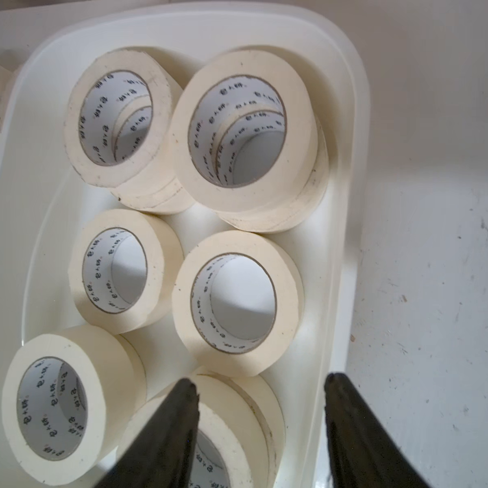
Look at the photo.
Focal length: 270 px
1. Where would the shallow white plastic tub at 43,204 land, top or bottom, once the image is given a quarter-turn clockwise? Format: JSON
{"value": "top"}
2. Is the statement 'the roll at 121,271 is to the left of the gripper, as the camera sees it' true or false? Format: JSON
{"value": "true"}
